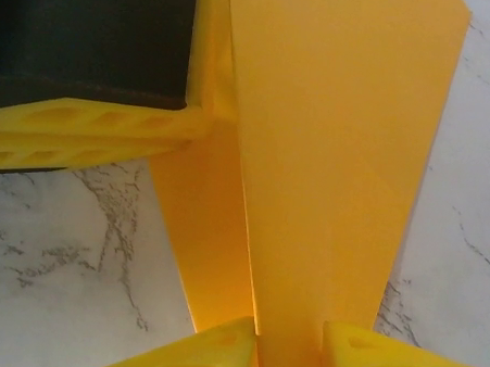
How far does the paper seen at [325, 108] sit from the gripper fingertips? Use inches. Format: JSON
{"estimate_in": 3.1}

